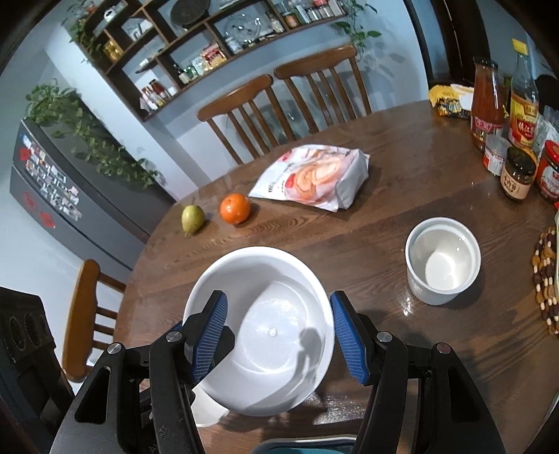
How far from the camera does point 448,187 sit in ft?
0.83

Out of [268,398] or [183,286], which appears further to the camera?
[183,286]

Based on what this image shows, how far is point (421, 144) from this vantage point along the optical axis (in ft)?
1.06

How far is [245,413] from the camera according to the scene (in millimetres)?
101

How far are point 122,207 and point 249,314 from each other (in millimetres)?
1260

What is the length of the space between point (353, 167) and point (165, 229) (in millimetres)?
543

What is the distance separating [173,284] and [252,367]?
13.13 inches

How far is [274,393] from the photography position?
122mm

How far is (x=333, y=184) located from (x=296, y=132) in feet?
3.61

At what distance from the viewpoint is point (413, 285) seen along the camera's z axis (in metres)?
0.19

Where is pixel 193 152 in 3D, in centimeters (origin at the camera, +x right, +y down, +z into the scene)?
(-58.7, -59.8, 133.0)

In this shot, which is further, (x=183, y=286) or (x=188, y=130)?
(x=188, y=130)

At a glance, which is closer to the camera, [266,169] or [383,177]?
[383,177]

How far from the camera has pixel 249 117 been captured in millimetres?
1001

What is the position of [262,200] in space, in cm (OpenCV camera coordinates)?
(-3.1, -7.7, 43.1)

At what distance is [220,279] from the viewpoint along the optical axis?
6.55 inches

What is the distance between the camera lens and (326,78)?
0.85 metres
